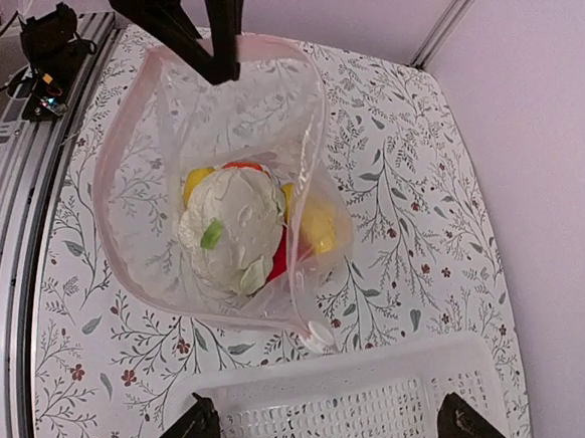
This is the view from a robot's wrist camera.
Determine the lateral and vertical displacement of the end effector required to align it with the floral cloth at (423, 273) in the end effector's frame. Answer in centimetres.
Right 14.9 centimeters, down 16.8 centimeters.
